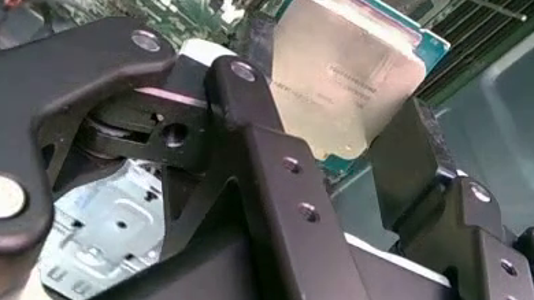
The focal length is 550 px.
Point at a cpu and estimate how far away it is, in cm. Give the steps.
Position in the image: (348, 71)
Edge pixels: (272, 30), (396, 109)
Size in pixels = √((396 - 272)² + (109 - 30)²) = 147 px
Physical size ≈ 4.1 cm
Distance from the camera = focal length × physical size / size in pixels = 550 × 4.1 / 147 = 15.3 cm
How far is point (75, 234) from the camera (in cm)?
34.3
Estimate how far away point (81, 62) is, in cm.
8.9
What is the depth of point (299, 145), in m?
0.093
